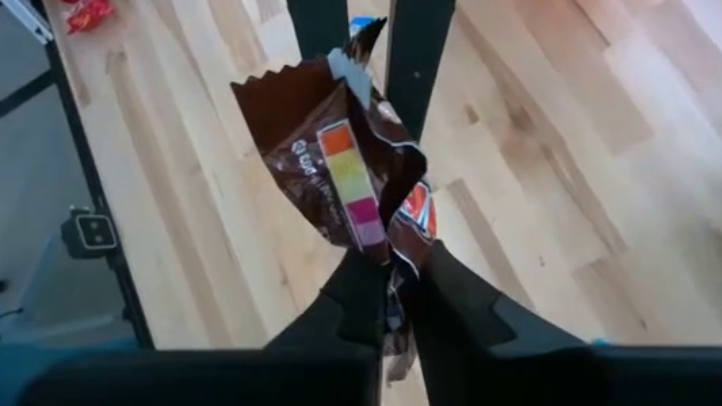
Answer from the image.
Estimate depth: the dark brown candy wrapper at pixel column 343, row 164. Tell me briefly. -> 3.4 in from the camera.
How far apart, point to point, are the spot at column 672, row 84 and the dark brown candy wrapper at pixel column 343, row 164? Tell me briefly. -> About 17.6 in.
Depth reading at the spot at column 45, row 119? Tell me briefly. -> It's 68.2 in away.
